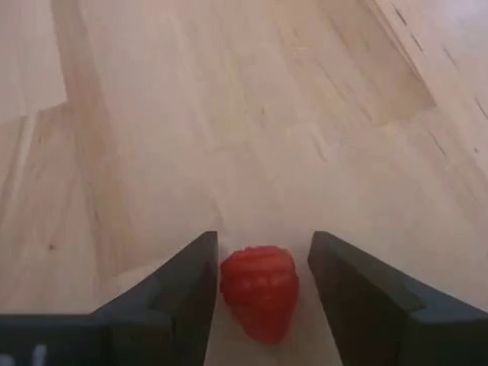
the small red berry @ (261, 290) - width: 0.9in
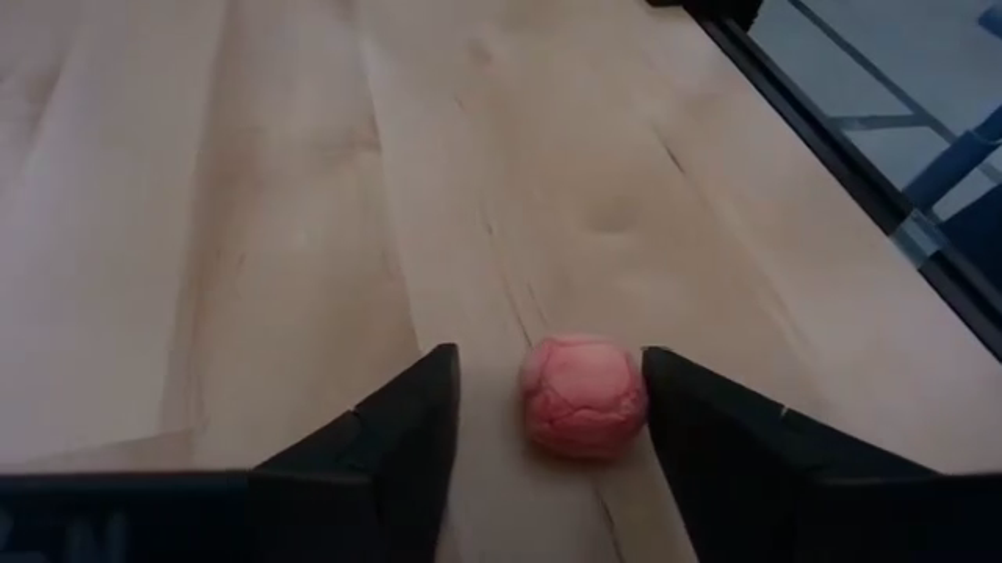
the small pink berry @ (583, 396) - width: 1.0in
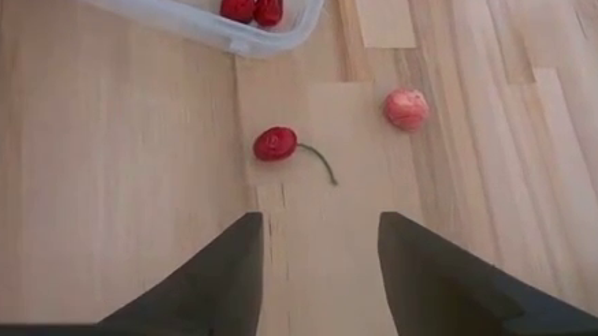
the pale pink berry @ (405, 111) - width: 1.1in
